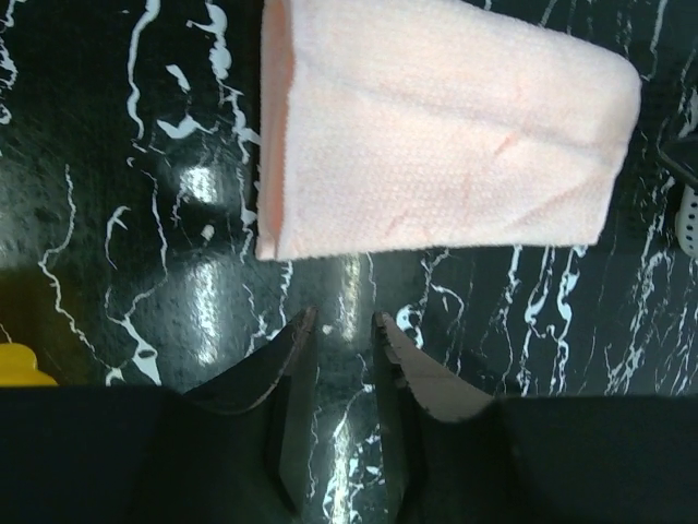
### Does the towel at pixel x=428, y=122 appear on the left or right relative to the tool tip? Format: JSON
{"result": "right"}

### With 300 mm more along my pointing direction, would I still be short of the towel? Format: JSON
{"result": false}

